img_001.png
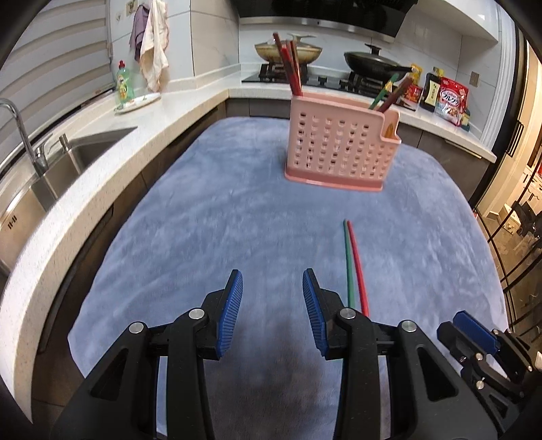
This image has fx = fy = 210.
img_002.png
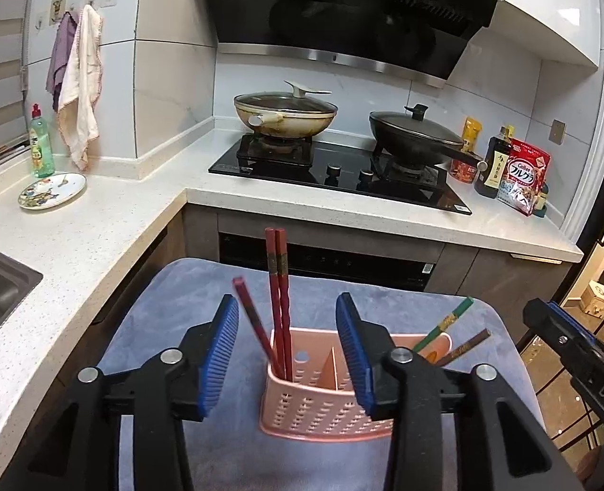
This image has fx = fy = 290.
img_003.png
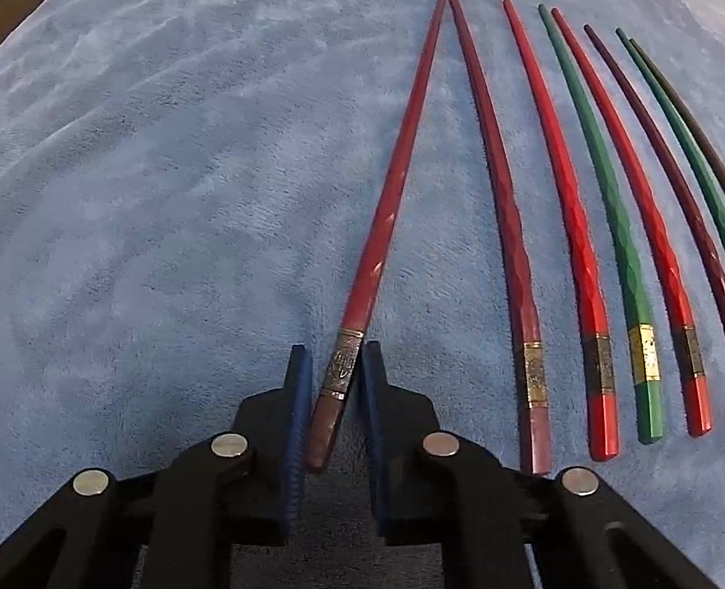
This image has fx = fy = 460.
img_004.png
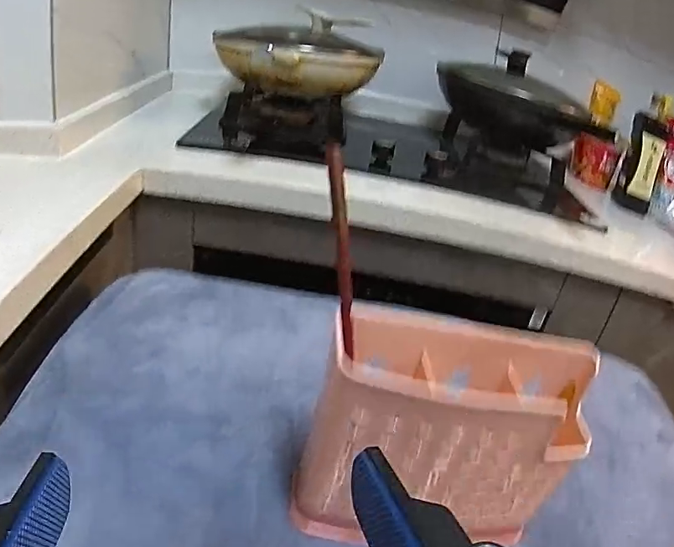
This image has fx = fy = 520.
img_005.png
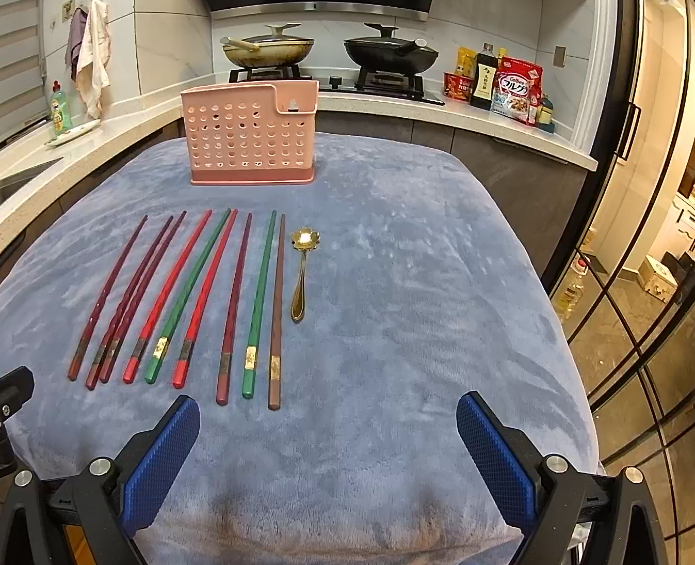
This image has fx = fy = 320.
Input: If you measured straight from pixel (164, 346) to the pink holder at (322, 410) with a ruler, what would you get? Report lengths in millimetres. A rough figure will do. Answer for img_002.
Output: 249
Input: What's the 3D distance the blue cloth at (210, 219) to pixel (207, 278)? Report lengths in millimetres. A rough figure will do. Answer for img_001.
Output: 91
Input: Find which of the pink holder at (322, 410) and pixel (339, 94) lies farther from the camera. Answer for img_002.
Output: pixel (339, 94)
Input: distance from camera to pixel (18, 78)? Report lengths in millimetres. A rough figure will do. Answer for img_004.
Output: 626
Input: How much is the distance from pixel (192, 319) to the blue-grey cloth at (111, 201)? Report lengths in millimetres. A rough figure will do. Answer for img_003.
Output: 58
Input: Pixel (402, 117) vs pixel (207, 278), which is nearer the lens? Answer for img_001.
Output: pixel (207, 278)
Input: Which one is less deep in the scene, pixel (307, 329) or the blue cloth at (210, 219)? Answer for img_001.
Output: pixel (307, 329)
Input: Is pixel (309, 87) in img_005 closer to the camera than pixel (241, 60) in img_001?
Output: yes
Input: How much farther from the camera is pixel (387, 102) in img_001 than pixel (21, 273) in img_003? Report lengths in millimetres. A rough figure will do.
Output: 107
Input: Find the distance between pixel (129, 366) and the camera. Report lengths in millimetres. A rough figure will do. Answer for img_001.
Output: 44
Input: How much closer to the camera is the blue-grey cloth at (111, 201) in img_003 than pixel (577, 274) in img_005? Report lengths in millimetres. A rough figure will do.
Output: 984
